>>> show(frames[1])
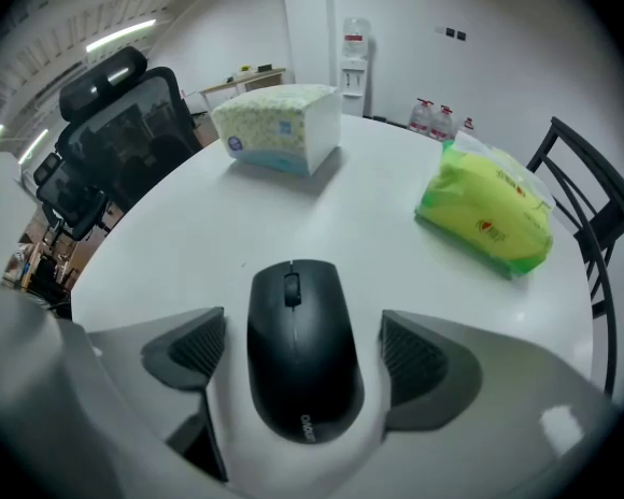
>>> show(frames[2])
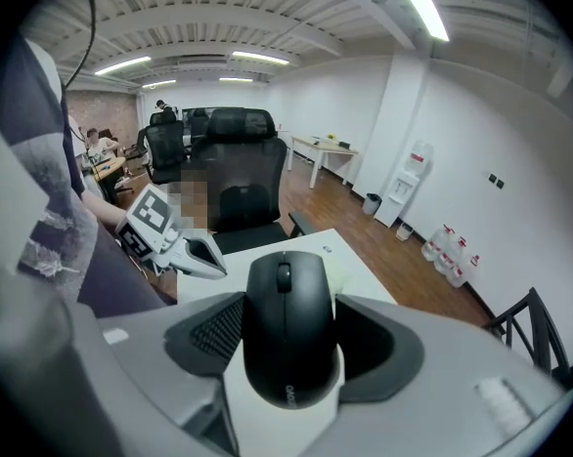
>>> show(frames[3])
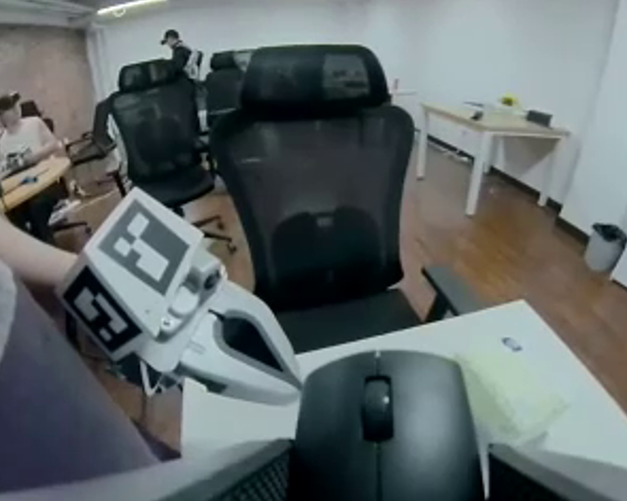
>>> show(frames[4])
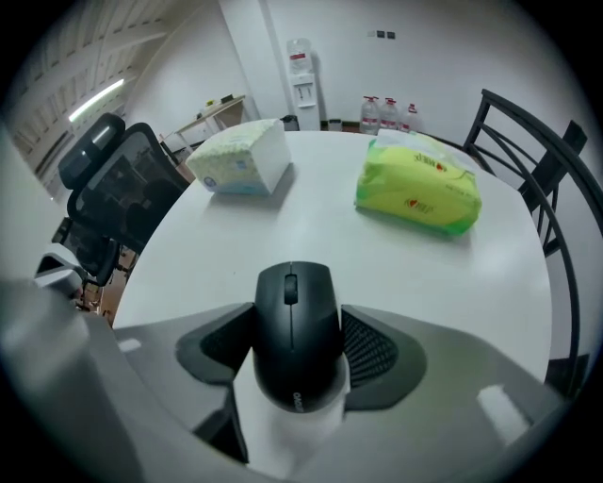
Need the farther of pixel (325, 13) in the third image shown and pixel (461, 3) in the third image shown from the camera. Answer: pixel (325, 13) in the third image shown
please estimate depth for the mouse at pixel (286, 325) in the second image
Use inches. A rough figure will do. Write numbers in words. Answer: three inches
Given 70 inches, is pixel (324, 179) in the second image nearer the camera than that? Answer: nope
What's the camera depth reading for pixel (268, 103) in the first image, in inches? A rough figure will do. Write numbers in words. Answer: four inches
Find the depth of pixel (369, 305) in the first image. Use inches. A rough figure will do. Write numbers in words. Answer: four inches
